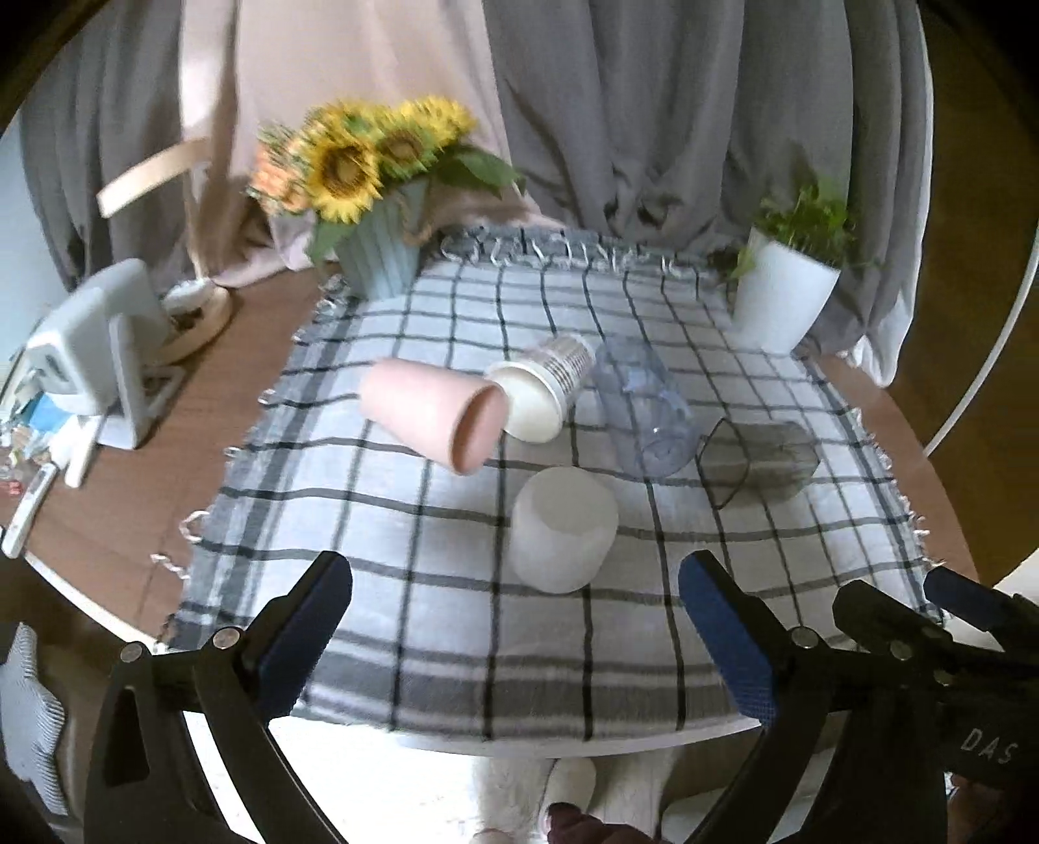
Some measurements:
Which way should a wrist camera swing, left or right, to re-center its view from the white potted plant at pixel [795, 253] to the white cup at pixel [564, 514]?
left
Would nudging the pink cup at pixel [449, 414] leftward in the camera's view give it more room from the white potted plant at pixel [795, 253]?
yes
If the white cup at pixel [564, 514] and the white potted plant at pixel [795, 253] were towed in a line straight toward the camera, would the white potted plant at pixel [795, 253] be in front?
no
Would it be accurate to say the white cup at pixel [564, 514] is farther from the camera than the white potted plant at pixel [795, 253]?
no
